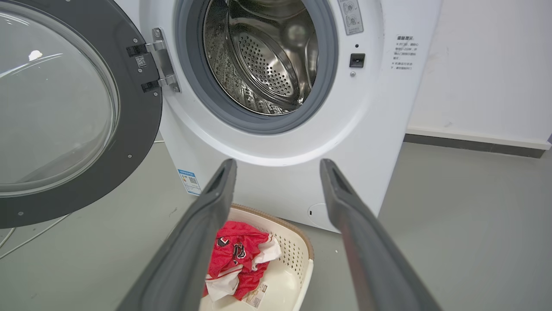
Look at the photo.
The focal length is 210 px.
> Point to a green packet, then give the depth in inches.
Green packet not found.
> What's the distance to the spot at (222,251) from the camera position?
19 inches.
